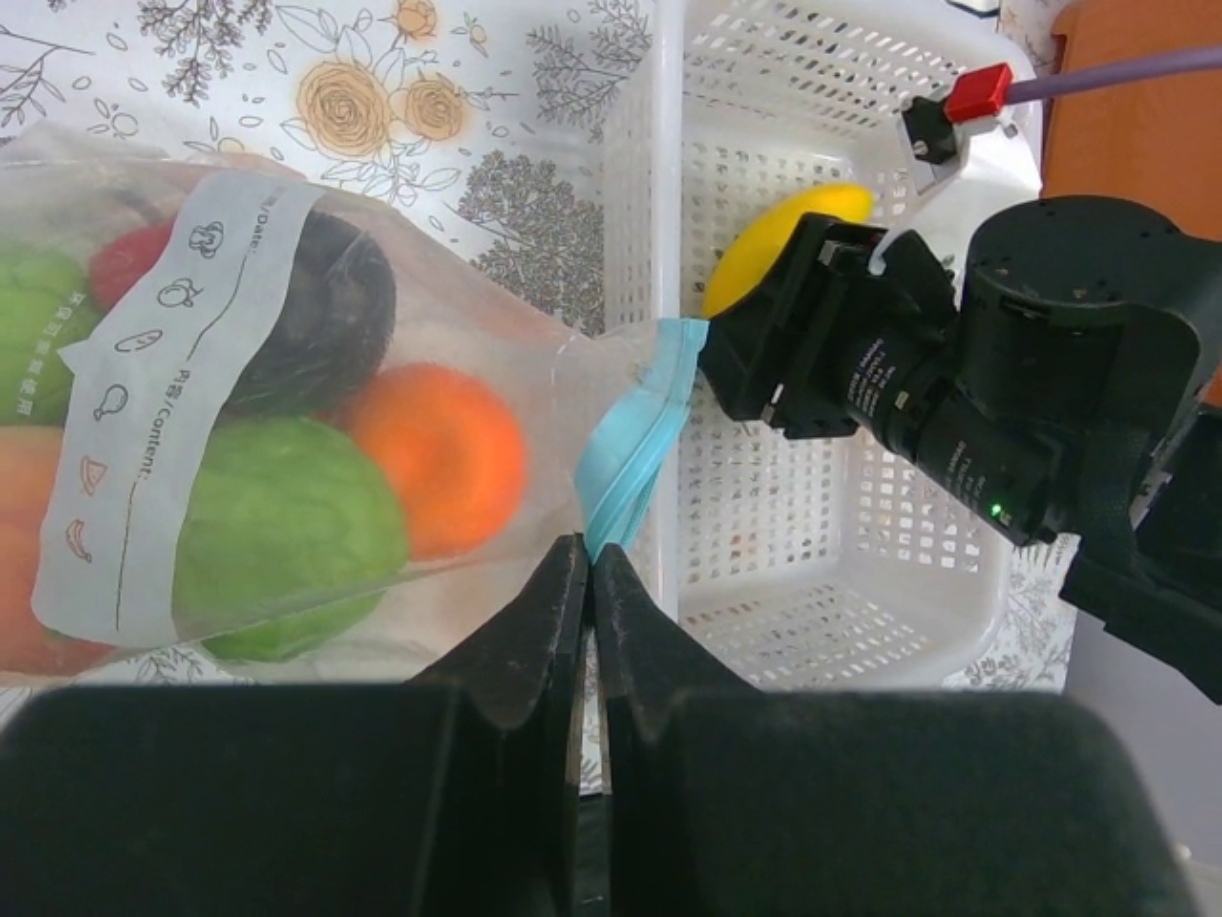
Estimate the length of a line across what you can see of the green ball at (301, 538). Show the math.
Physical span ≈ 6.7 cm
Edge pixels: (180, 538), (405, 538)
Span in the image = 405 - 180 = 225 px
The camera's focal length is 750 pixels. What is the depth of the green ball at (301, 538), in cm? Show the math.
Depth = focal length · physical span / span in the image = 750 · 6.7 / 225 = 22.3 cm
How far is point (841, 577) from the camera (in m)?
0.51
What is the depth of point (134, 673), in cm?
30.2
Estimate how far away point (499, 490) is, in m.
0.28
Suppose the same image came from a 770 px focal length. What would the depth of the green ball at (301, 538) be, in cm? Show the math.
Depth = focal length · physical span / span in the image = 770 · 6.7 / 225 = 22.9 cm
